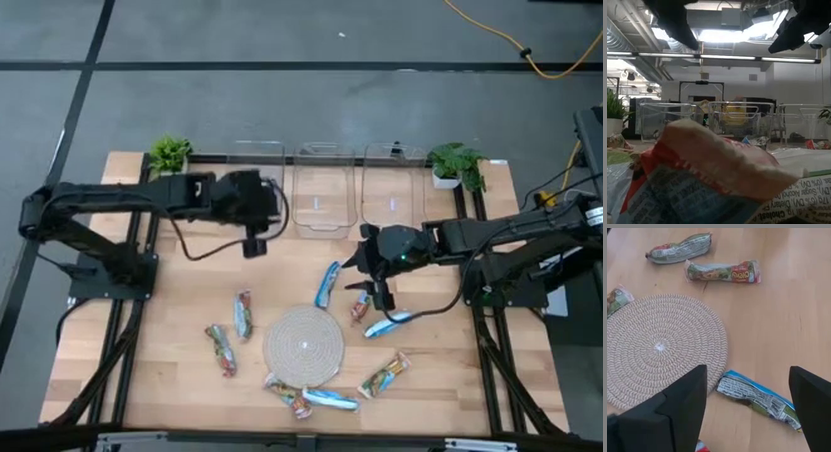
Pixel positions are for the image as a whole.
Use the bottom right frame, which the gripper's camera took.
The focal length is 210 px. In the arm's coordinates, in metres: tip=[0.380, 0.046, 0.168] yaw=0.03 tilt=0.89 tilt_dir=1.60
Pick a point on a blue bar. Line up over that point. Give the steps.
Blue bar: at (758, 397)
Spot straight below the gripper: (738, 430)
Error right in the picture ≈ 0.025 m
Error up in the picture ≈ 0.035 m
Picture right, in the arm's axes = (cos(yaw), sin(yaw)) = (cos(0.03), sin(0.03)) = (1.000, 0.030)
Picture up, in the arm's axes = (-sin(yaw), cos(yaw)) = (-0.030, 1.000)
Move = error right × picture right + error up × picture up = 0.025 × (1.000, 0.030) + 0.035 × (-0.030, 1.000) = (0.024, 0.036) m
New position = tip + move = (0.380, 0.046) + (0.024, 0.036) = (0.404, 0.082) m
Distance to move = √(0.024² + 0.036²) = 0.043 m
Lined up before moving (within 0.02 m)? 0.043 ≥ 0.02, so no
